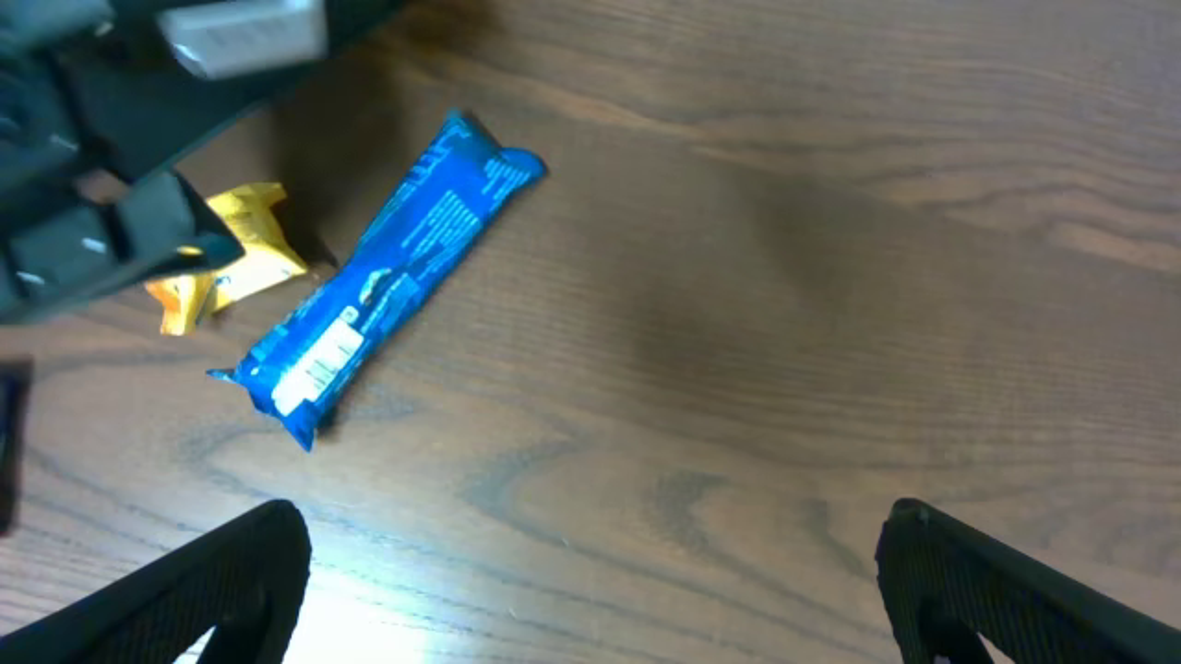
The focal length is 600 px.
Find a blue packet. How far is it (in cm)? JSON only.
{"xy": [301, 362], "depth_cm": 26.4}
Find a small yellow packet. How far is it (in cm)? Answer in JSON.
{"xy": [198, 294], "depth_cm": 28.5}
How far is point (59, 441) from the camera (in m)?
0.28
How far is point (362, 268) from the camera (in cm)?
27.5
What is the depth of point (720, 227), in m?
0.34
